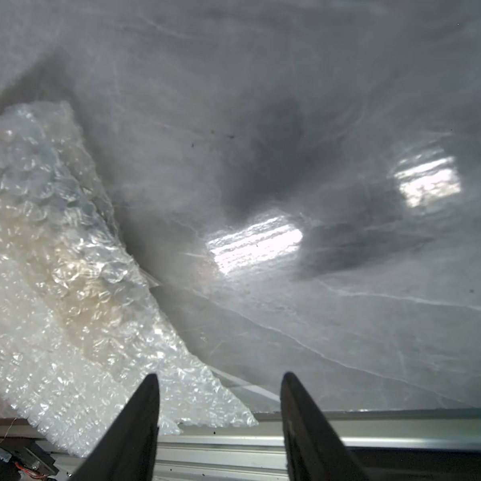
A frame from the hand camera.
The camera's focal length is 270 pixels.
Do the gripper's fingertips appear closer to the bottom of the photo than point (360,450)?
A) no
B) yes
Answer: A
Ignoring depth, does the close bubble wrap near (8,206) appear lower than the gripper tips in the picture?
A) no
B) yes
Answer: A
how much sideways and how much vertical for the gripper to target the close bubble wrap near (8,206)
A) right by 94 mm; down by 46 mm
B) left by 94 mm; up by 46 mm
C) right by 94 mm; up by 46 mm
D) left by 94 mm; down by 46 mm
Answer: B
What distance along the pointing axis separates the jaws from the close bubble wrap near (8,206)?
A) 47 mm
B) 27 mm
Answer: A
